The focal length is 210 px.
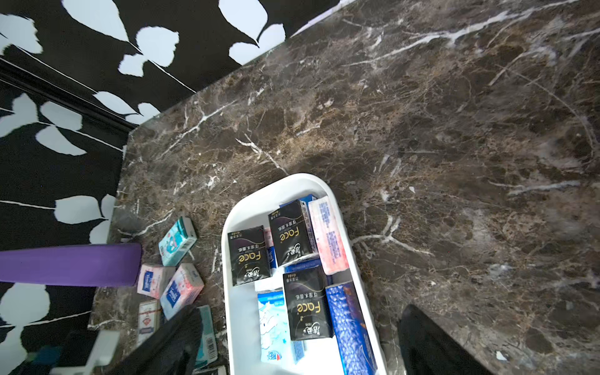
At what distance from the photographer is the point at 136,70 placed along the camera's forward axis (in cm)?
50.6

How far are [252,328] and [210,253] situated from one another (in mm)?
161

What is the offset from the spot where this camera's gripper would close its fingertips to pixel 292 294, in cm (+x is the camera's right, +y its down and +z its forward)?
(-0.6, 5.2, 13.2)

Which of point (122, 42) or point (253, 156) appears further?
point (122, 42)

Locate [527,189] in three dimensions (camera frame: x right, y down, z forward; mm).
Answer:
(221, -3, 202)

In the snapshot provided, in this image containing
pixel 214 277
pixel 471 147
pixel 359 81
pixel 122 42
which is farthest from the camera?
pixel 122 42

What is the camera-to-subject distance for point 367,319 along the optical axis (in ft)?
0.593

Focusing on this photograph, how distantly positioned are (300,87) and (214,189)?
0.240 meters

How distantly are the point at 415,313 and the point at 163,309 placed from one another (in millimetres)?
418

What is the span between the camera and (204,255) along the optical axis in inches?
15.13

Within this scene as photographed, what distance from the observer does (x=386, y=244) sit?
247mm

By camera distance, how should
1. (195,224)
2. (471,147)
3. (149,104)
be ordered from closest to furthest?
(471,147), (195,224), (149,104)

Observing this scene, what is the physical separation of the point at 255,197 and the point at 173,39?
1.333 ft

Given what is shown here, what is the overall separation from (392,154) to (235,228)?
0.229m

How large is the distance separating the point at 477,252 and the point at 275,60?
0.428 meters

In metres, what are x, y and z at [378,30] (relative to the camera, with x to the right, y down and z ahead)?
(0.125, -0.233, 0.323)

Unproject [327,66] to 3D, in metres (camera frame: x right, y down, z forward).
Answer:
(0.052, -0.197, 0.353)

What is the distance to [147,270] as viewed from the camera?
15.88 inches

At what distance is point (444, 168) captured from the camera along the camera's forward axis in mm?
239

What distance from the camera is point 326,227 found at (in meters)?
0.229

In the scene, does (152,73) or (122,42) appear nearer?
(122,42)

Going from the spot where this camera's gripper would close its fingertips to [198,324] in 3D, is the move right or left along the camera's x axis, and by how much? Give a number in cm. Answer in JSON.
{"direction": "left", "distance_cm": 4.3}

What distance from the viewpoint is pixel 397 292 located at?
9.11 inches

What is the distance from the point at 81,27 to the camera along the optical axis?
0.416m

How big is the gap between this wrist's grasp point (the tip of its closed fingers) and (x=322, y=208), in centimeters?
14.7

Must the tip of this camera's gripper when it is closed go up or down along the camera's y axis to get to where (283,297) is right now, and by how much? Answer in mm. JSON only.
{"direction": "down", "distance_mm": 69}
